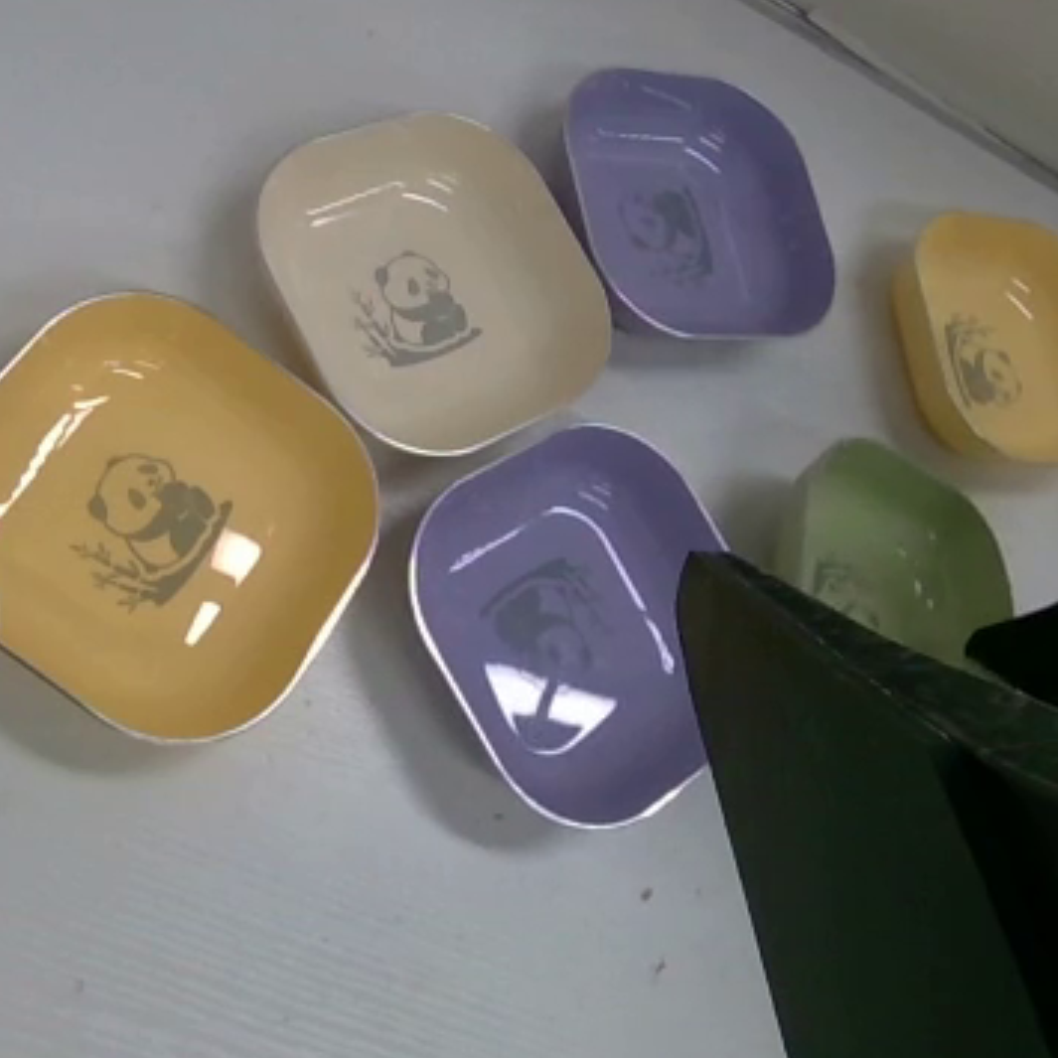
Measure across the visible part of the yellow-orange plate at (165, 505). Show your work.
Real size: about 13.4 cm
Opposite edges: (39, 670), (265, 358)
Size in pixels = sqrt((265 - 39)^2 + (670 - 358)^2) = 385 px
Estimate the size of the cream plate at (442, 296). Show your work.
Real size: about 14.0 cm
Opposite edges: (359, 128), (510, 430)
Size in pixels = sqrt((510 - 359)^2 + (430 - 128)^2) = 338 px
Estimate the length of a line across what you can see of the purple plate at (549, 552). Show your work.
Real size: about 14.2 cm
Opposite edges: (501, 464), (682, 782)
Size in pixels = sqrt((682 - 501)^2 + (782 - 464)^2) = 366 px
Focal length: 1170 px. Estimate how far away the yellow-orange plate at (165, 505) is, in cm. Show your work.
Distance = focal length * real size / size in pixels = 1170 * 13.4 / 385 = 40.7 cm
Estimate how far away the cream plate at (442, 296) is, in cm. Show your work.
Distance = focal length * real size / size in pixels = 1170 * 14.0 / 338 = 48.5 cm
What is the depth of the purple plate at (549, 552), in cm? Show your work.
Distance = focal length * real size / size in pixels = 1170 * 14.2 / 366 = 45.4 cm
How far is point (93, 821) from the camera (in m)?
0.386
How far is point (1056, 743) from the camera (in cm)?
8.4
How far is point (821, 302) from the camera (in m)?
0.552
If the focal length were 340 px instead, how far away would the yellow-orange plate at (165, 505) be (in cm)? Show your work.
Distance = focal length * real size / size in pixels = 340 * 13.4 / 385 = 11.8 cm
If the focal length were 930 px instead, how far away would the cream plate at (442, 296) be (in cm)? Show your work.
Distance = focal length * real size / size in pixels = 930 * 14.0 / 338 = 38.5 cm
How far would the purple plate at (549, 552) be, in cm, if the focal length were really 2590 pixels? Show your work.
Distance = focal length * real size / size in pixels = 2590 * 14.2 / 366 = 100.5 cm
